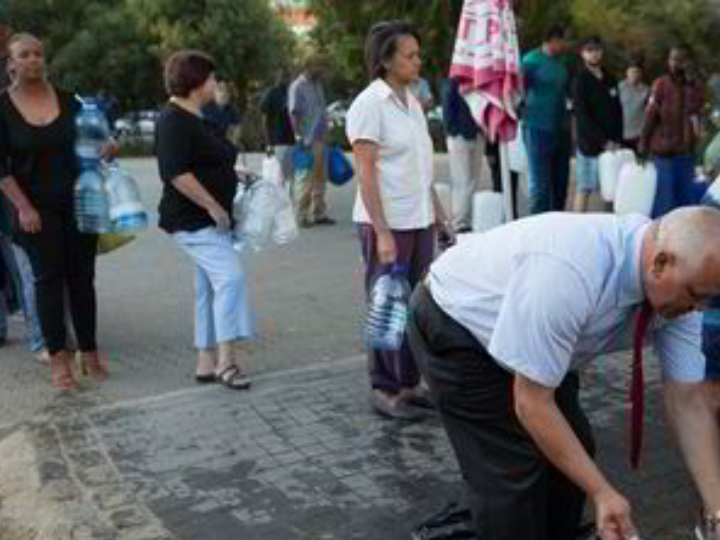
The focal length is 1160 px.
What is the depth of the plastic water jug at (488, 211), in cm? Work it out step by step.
Endpoints: (486, 190), (486, 230)
Actual size ≈ 28.9 cm
Apparent size = 230 - 190 = 40 px
Depth = focal length * actual size / apparent size = 1160 * 28.9 / 40 = 838.1 cm
